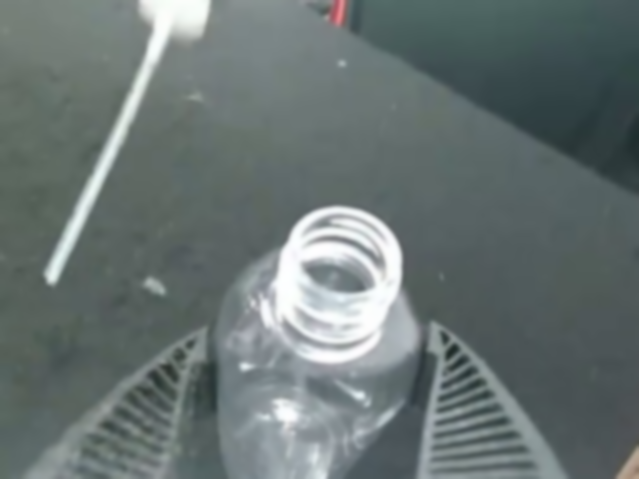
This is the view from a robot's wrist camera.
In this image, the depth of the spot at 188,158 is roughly 34.7 cm.
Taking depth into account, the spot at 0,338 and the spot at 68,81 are 19.7 cm apart.
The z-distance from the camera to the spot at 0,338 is 25.3 cm.
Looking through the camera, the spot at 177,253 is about 30.1 cm away.
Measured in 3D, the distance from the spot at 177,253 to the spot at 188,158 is 7.3 cm.
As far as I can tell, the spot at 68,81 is 37.9 cm from the camera.
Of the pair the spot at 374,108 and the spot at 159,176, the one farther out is the spot at 374,108.
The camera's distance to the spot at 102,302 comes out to 27.5 cm.
